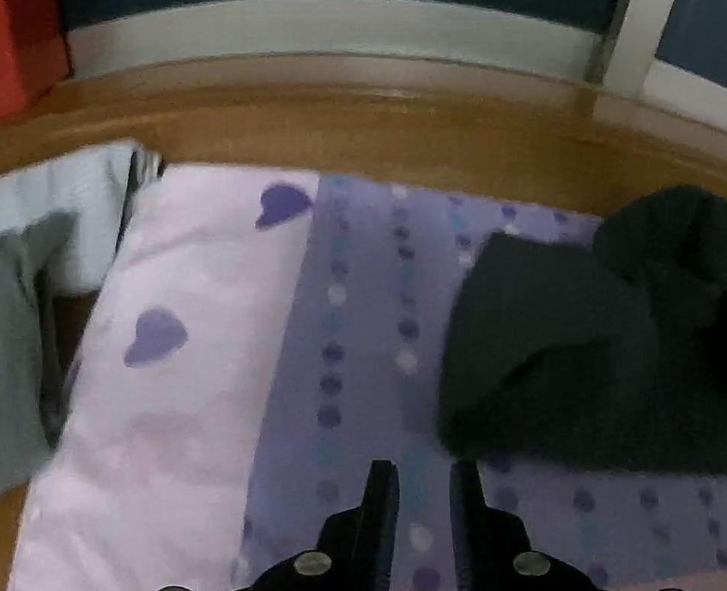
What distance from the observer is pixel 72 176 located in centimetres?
29.6

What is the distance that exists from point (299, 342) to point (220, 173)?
0.164m

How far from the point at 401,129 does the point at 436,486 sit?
9.33 inches

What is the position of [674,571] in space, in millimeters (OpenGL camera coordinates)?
(151, -134, -162)

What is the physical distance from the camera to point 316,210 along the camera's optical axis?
318mm

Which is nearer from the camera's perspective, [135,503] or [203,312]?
[135,503]

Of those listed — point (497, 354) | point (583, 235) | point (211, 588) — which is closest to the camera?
point (211, 588)

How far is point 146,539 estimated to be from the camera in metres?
0.178

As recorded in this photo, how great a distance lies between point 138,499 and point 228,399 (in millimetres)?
69

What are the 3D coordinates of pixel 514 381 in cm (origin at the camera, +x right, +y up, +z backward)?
(7.7, -4.4, -22.8)

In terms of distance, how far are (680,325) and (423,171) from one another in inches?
8.26

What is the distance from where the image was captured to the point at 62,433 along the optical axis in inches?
8.26

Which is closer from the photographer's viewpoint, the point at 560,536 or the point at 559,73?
the point at 560,536

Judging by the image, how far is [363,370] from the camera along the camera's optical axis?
240 millimetres

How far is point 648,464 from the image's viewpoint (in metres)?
0.203

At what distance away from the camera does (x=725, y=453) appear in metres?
0.204

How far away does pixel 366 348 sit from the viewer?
249mm

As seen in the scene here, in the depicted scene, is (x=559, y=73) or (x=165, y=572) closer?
(x=165, y=572)

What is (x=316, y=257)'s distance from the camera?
0.290m

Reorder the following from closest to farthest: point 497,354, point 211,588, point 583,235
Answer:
point 211,588 → point 497,354 → point 583,235

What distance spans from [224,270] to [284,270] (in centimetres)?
3.8

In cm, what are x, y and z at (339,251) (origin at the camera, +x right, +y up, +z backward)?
(-1.5, 2.8, -29.5)

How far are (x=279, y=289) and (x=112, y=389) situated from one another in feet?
0.375
